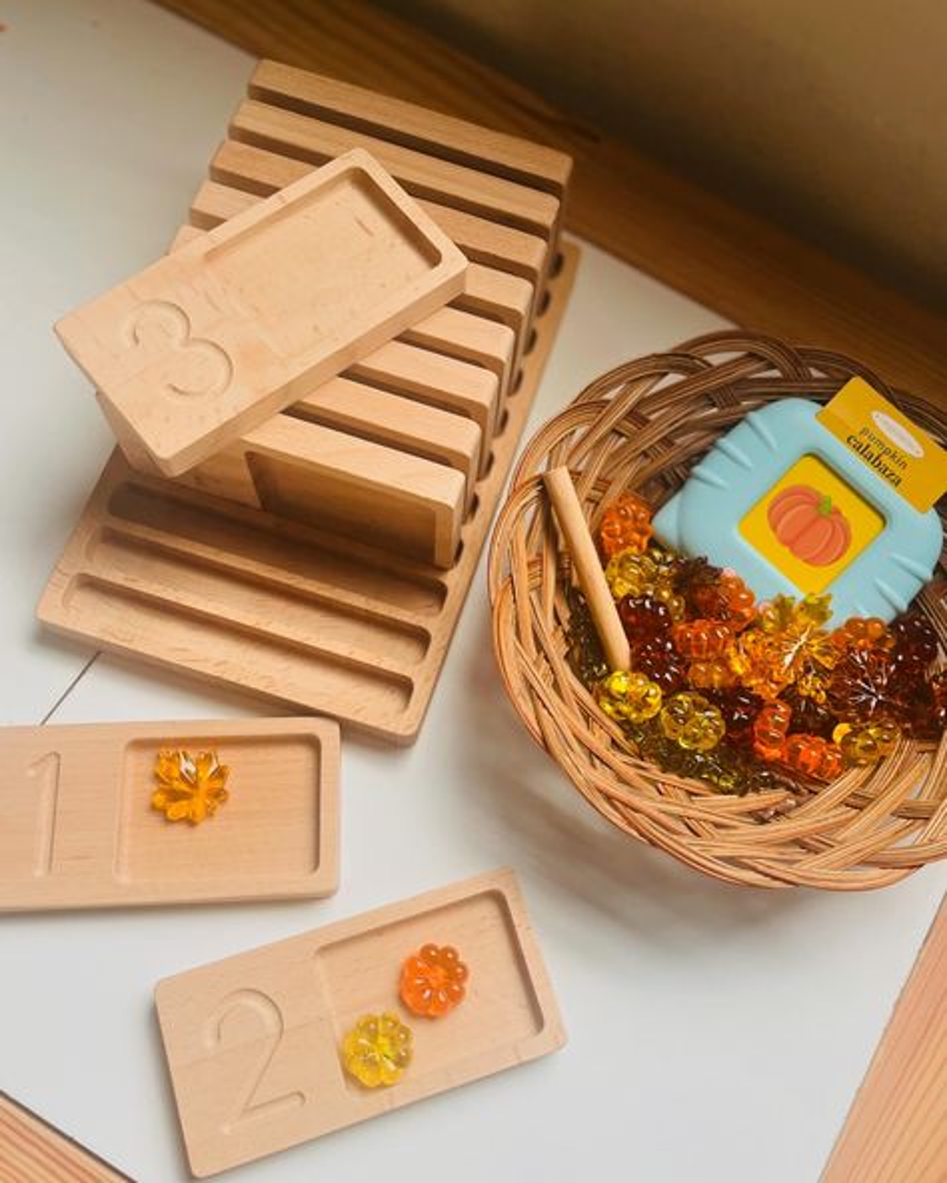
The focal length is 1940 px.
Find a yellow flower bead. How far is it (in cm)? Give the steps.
Pixel: (188, 786)
Edges: (152, 794), (226, 778)
Apparent size = √((226 − 152)² + (794 − 778)²) = 76 px
Real size ≈ 2.5 cm
Distance from the camera = focal length × real size ÷ apparent size = 1940 × 2.5 ÷ 76 = 63.8 cm
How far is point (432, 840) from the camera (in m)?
0.653
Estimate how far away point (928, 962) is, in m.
0.652
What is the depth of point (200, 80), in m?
0.744
